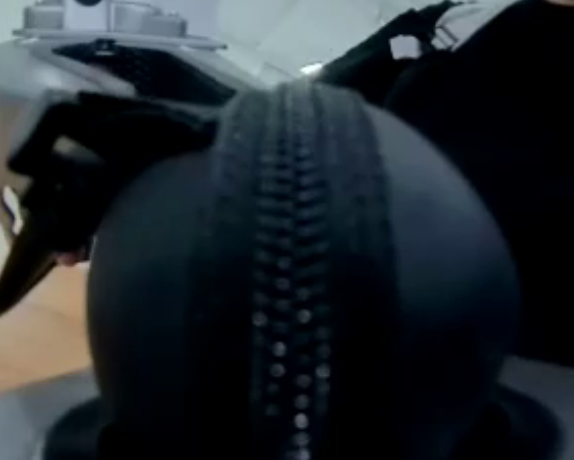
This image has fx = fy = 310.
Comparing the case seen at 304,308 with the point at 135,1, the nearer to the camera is the case seen at 304,308.
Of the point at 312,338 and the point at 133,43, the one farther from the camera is the point at 133,43.
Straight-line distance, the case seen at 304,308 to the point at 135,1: 14.7 cm.
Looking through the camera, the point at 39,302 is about 44.3 cm away.
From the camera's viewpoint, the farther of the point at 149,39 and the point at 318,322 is the point at 149,39.
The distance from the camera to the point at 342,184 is 7.8 cm.
